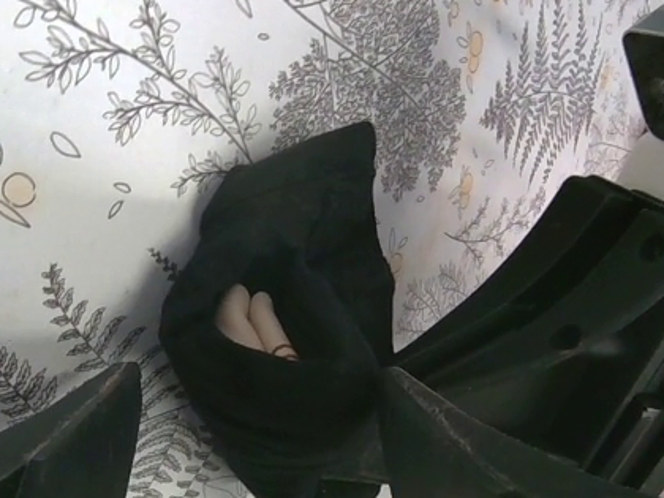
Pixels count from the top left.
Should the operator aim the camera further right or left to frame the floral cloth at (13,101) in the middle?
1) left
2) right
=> 1
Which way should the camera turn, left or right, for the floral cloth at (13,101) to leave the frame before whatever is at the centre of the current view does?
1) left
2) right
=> 2
